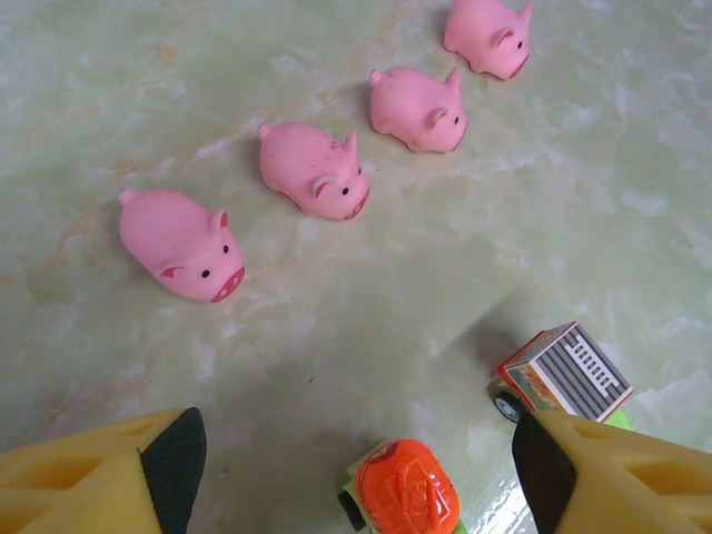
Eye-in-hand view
Report the depth value at the grey-topped block at (565, 373). Measure in cm. Digits only.
Answer: 14.3
Which way, and how far, should the hand shift sideways to be centered on the grey-topped block at (565, 373) in cm?
Answer: right by 6.7
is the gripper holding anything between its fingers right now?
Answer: No, nothing is gripped.
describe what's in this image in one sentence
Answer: Pink toy pigs sit in a diagonal row on a pale green marbled surface, with two small toy vehicles near the yellow gripper fingers below.
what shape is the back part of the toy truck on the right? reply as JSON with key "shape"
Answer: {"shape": "box"}
side-to-side offset of the point at (403, 514) from fingertips
Measure in cm.
Answer: right by 1.2
